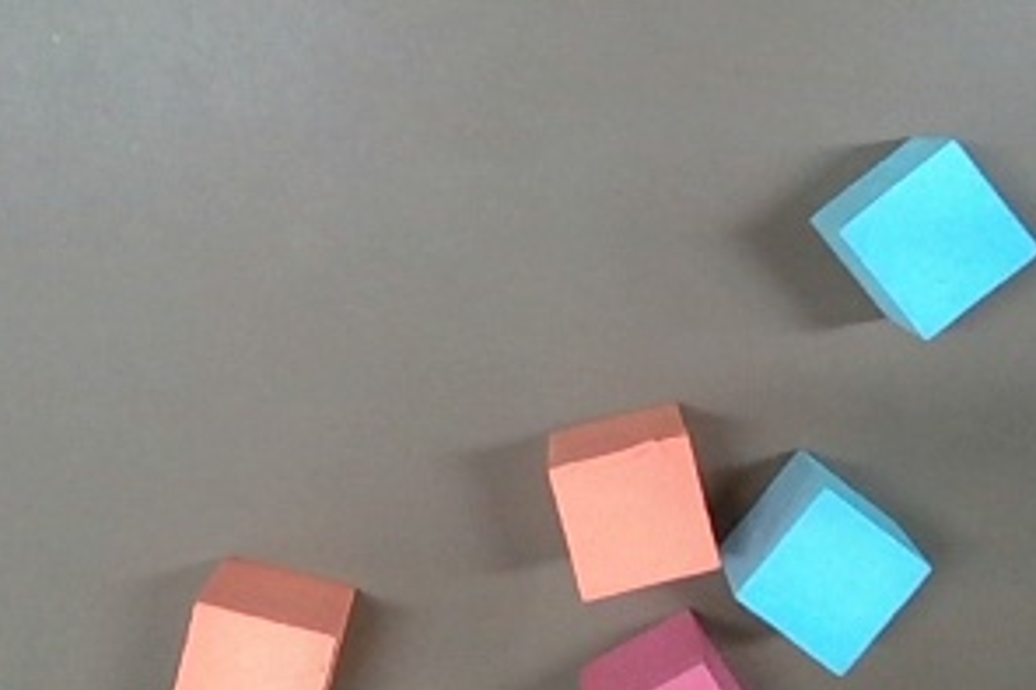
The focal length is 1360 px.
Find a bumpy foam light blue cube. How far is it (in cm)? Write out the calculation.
Location: (922, 225)
Endpoints: (874, 170), (979, 301)
Apparent size = √((979 - 874)² + (301 - 170)²) = 168 px
Real size ≈ 6.8 cm
Depth = focal length · real size / apparent size = 1360 · 6.8 / 168 = 55.0 cm
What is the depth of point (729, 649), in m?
0.64
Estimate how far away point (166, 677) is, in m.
0.64
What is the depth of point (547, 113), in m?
0.60
